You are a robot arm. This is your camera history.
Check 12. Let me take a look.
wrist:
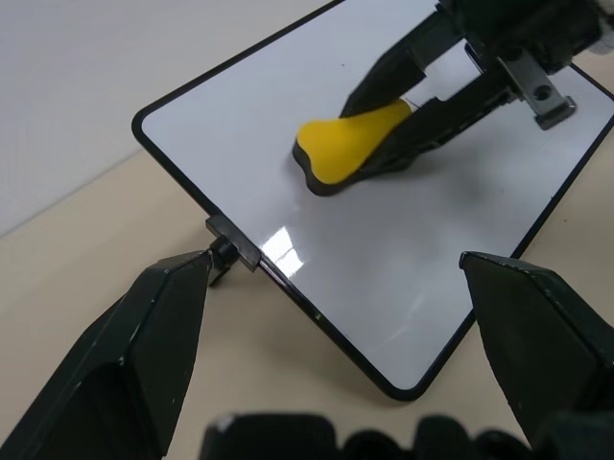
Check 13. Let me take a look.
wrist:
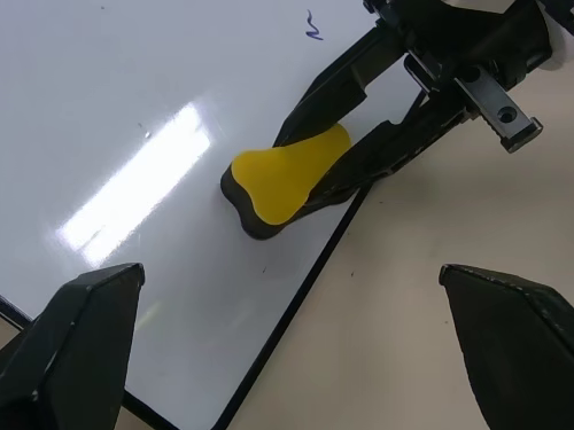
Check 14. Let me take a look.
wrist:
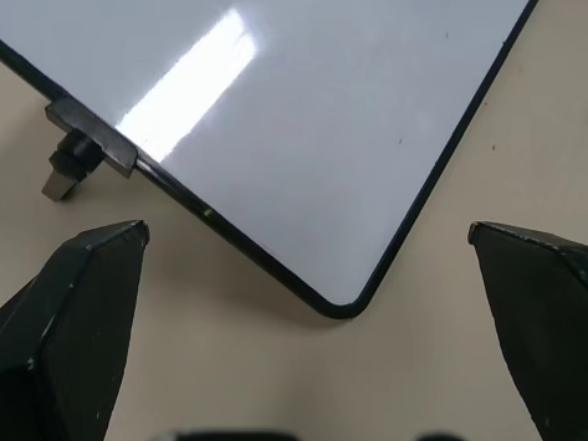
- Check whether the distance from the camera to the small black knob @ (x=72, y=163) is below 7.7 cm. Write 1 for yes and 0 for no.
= 0
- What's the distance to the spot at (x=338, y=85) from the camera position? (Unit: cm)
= 17.7
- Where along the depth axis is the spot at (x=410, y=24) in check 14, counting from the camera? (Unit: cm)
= 19.6
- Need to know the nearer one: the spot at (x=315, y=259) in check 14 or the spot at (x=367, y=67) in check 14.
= spot at (x=315, y=259) in check 14
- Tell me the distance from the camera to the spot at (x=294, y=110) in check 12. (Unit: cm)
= 19.6
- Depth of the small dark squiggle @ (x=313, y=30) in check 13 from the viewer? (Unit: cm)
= 24.7
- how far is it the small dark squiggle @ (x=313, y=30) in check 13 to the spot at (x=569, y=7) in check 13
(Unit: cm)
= 15.1
